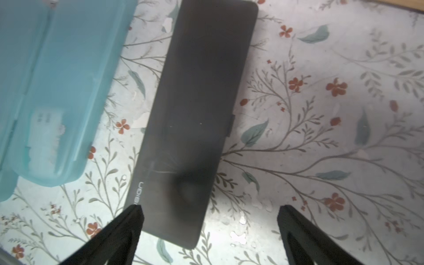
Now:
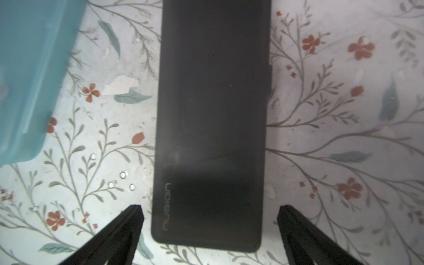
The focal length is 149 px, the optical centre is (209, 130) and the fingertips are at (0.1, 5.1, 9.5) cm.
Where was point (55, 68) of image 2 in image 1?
[96, 108]
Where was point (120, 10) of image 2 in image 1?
[145, 62]
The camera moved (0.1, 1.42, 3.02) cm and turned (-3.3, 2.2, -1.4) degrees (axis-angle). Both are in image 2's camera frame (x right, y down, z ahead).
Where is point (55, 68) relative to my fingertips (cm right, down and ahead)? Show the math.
Same point in image 1: (96, 108)
Lens distortion: small
Without the rotation = (96, 108) rotated by (3.3, -2.2, 1.4) degrees = (86, 95)
Parallax in x = 86 - 55 = 31 px
Pixels from centre = 86 - 209 = -123 px
Depth = (focal length · move right - pixels from centre · move ahead) / parallax = (149 · 0.1 - (-123) · 3.02) / 31 = (14.9 - (-371.46)) / 31 = 386.36 / 31 = 12.5 cm
Right of the camera ≈ -13.1 cm
Down from the camera ≈ -4.9 cm
Offset = (right, down, depth) - fingertips = (-13.1, -4.9, 12.5) - (0.1, 5.1, 9.5) = (-13.2, -10.0, 3.0) cm
Would closing now pinch that exact spot? no
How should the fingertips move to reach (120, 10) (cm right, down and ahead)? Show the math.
Same point in image 1: (145, 62)
Lens distortion: small
Without the rotation = (145, 62) rotated by (3.3, -2.2, 1.4) degrees = (138, 48)
Parallax in y = 48 - 10 = 38 px
Pixels from centre = 48 - 130 = -82 px
Depth = (focal length · move down - pixels from centre · move ahead) / parallax = (149 · 1.42 - (-82) · 3.02) / 38 = (211.58 - (-247.64)) / 38 = 459.22 / 38 = 12.1 cm
Right of the camera ≈ -7.3 cm
Down from the camera ≈ -9.2 cm
Offset = (right, down, depth) - fingertips = (-7.3, -9.2, 12.1) - (0.1, 5.1, 9.5) = (-7.4, -14.3, 2.6) cm
Would closing now pinch that exact spot? no
